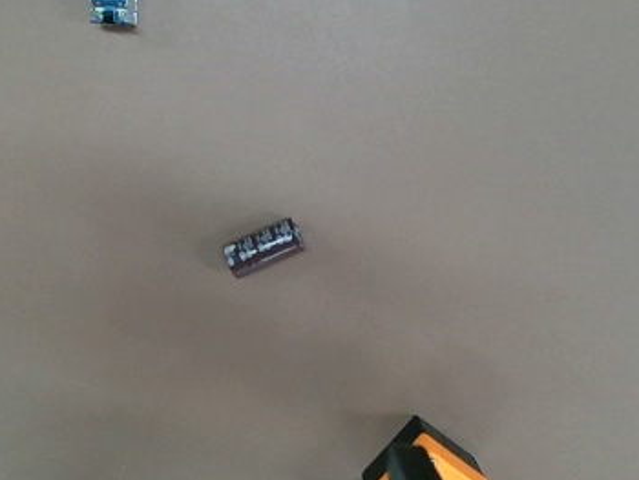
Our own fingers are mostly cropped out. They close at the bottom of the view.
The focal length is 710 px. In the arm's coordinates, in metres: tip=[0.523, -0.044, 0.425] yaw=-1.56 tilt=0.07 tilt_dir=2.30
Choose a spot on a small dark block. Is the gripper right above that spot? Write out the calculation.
Small dark block: at (252, 252)
Where the gripper would land: (244, 192)
Offset right in the image ≈ 0.007 m
Offset up in the image ≈ -0.045 m
Image right, in the arm's axes = (cos(yaw), sin(yaw)) = (cos(-1.56), sin(-1.56)) = (0.011, -1.000)
Image up, in the arm's axes = (-sin(yaw), cos(yaw)) = (1.000, 0.011)
Move = offset right * image right + offset up * image up = 0.007 * (0.011, -1.000) + (-0.045) * (1.000, 0.011) = (-0.045, -0.007) m
Goal = tip + move = (0.523, -0.044) + (-0.045, -0.007) = (0.478, -0.051) m
Distance to move = sqrt((-0.045)^2 + (-0.007)^2) = 0.046 m
Lined up (within 0.02 m)? 0.046 >= 0.02, so no
